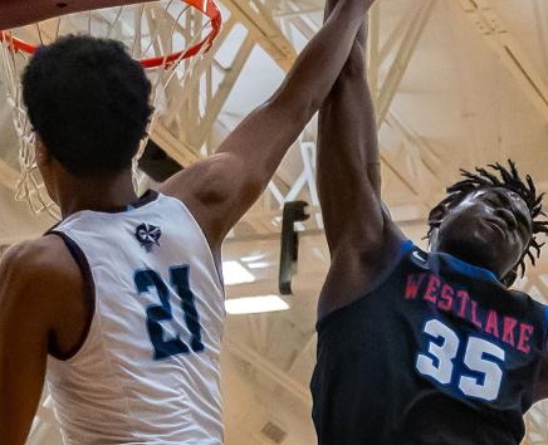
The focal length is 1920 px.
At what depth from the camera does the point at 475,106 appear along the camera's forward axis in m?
16.7

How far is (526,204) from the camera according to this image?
5.01 meters

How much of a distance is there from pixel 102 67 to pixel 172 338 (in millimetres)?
553

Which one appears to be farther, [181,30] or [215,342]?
[181,30]

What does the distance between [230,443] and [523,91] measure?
5.39 metres

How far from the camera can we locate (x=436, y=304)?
461 cm

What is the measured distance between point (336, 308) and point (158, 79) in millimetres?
3309

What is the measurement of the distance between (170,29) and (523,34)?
7451 mm

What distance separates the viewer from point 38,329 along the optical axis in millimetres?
3535

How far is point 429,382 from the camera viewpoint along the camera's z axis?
4.47 meters

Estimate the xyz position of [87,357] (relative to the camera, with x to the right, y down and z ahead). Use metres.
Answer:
(-0.35, 0.25, 3.60)

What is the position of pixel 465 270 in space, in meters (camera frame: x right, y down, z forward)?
(0.47, 0.12, 4.71)

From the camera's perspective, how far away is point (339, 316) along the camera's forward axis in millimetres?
4614

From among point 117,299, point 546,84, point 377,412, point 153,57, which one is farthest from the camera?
point 546,84

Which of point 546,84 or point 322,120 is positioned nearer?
point 322,120

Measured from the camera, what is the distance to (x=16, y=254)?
357 centimetres

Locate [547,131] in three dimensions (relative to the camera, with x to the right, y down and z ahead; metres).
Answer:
(2.46, -0.82, 17.23)

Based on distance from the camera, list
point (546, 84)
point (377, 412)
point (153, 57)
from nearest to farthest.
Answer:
1. point (377, 412)
2. point (153, 57)
3. point (546, 84)

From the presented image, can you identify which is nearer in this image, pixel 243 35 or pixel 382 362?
pixel 382 362

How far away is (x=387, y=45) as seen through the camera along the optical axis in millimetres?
14265

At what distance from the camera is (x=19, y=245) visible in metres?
3.65

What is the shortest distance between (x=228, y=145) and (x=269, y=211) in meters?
12.0

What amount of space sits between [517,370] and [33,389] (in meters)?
1.50
